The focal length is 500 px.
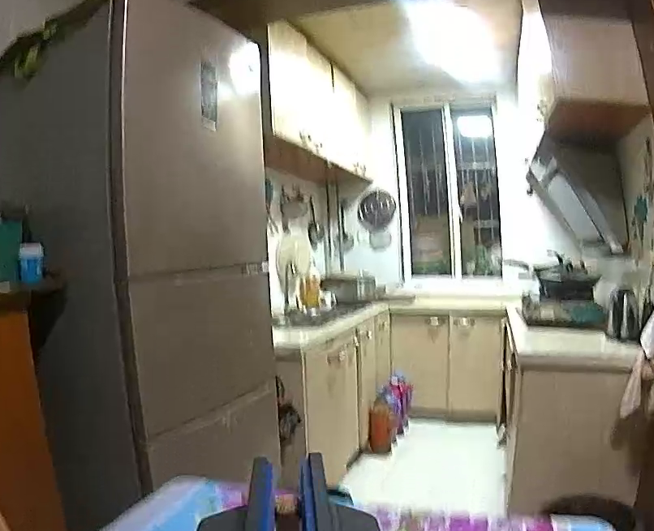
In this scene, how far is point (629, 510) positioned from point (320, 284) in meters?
2.324

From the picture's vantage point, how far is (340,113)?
10.061 ft

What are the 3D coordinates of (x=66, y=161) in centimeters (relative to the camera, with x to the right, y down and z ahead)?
(-60.6, -26.9, 105.3)

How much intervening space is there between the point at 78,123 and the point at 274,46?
140.1 centimetres

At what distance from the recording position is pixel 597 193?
205.2 cm

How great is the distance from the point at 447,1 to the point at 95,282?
2071 mm

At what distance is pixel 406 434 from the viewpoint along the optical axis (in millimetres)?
3012

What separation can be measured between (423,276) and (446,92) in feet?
4.701

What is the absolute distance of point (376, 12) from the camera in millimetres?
2310

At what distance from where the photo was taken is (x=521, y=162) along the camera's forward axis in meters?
3.437

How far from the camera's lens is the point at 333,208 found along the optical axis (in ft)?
12.540

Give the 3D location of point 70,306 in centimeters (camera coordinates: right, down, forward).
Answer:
(-59.8, 8.0, 105.4)

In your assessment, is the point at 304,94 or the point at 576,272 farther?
the point at 304,94

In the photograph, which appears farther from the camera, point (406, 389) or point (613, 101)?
point (406, 389)

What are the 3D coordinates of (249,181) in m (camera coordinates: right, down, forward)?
(-0.216, -0.242, 1.402)

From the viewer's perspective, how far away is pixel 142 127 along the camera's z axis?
1009 millimetres

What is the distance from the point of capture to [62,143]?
3.479 feet

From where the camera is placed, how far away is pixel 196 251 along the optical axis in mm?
1173

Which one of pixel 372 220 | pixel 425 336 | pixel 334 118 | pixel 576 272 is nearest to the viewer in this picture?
pixel 576 272

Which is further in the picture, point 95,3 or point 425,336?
point 425,336

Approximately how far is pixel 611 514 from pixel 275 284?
2.156 m

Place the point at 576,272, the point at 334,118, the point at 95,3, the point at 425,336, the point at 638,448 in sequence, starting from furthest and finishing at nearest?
1. the point at 425,336
2. the point at 334,118
3. the point at 576,272
4. the point at 638,448
5. the point at 95,3

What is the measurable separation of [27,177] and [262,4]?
42.03 inches
